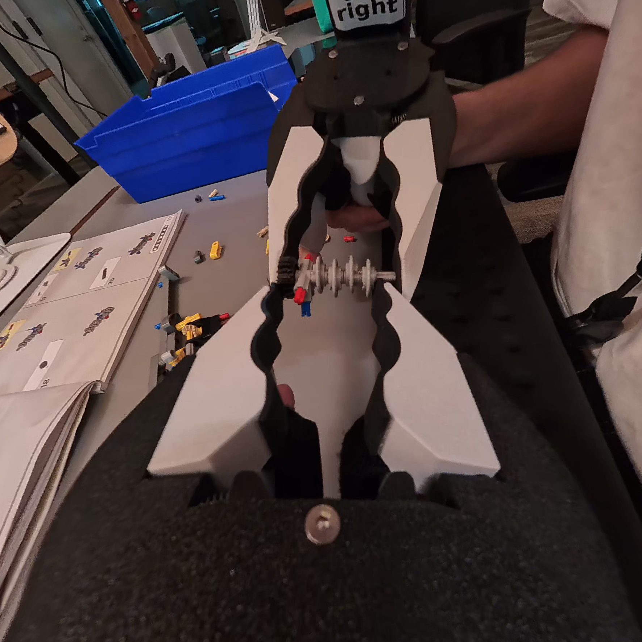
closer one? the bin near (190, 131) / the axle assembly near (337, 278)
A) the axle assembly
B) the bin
A

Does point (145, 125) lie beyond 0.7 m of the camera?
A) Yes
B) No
B

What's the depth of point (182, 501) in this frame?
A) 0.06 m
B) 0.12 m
A

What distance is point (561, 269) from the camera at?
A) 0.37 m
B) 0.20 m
B

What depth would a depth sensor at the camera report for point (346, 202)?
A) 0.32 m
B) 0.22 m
B

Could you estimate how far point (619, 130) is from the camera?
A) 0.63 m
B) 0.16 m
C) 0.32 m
B

